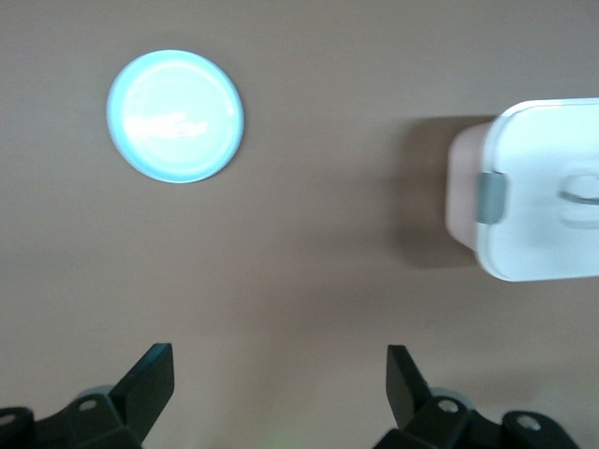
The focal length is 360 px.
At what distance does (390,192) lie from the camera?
1.977ft

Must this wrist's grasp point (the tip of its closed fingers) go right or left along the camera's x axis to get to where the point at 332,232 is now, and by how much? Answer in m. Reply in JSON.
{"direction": "right", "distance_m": 0.061}

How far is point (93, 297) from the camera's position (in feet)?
1.909

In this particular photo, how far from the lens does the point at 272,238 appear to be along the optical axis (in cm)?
59.6

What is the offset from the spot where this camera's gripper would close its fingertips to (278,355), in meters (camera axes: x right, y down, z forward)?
(-0.032, 0.165, 0.480)

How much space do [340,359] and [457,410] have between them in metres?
0.590

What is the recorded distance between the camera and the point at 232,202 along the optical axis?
57.6 cm

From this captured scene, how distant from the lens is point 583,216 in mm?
483

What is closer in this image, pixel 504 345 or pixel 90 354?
pixel 90 354

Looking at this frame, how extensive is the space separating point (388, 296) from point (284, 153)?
0.309 meters

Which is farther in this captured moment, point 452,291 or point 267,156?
point 452,291

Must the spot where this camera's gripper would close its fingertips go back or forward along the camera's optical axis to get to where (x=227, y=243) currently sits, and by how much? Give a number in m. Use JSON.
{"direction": "forward", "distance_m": 0.425}

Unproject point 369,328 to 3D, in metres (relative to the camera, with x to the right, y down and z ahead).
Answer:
(0.120, 0.181, 0.654)

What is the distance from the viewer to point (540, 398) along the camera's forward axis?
73.7 centimetres

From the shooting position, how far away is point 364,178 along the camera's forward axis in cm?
59.2

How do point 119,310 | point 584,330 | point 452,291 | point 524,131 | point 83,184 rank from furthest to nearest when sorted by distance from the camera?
point 584,330 → point 452,291 → point 119,310 → point 83,184 → point 524,131

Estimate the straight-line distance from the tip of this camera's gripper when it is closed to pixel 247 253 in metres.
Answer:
0.440

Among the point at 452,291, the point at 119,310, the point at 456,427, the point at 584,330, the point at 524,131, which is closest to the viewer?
the point at 456,427

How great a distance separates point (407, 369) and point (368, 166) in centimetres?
49.0

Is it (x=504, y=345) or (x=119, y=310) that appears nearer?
(x=119, y=310)

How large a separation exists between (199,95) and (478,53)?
1.445 feet

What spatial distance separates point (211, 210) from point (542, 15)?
609 mm

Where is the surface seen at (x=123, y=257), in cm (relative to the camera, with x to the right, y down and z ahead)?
(-28.5, 4.7, 57.4)

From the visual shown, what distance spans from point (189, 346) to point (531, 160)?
58.7 cm

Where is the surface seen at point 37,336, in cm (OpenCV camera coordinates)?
(-43.0, 17.6, 58.5)

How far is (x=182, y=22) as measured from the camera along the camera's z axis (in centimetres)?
51.2

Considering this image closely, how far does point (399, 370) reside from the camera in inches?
5.04
